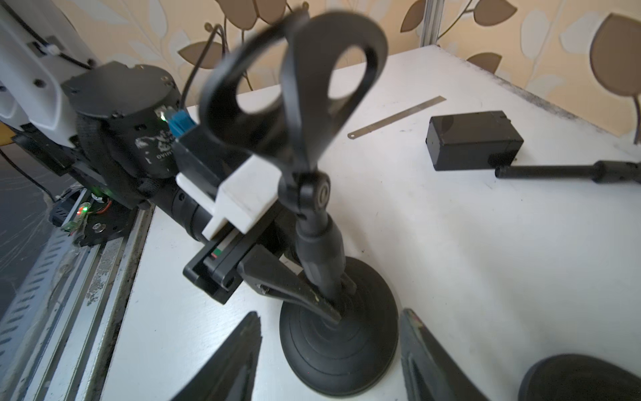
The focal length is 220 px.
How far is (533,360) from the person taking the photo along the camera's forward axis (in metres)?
0.18

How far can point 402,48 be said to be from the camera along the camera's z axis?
0.67 metres

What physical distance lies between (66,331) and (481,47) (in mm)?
836

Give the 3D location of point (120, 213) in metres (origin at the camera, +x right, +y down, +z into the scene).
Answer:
(-0.306, 0.024, 0.333)

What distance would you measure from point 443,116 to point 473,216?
0.475 ft

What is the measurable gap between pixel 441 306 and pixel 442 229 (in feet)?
0.28

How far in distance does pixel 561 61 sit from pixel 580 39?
0.04m

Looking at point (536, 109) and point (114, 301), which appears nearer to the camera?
point (114, 301)

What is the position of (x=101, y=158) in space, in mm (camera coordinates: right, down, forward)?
(-162, -26, 162)

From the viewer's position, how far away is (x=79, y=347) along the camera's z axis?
9.07 inches

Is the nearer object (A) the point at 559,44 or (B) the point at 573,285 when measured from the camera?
(B) the point at 573,285

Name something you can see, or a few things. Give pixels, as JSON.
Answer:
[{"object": "ring-shaped clip", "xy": [295, 87]}]

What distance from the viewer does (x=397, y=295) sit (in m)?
0.23

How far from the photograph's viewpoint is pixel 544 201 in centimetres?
27.2

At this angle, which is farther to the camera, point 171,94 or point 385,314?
point 385,314

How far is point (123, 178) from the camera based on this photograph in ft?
0.59

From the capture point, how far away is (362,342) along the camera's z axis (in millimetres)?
194

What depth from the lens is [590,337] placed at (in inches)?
7.33
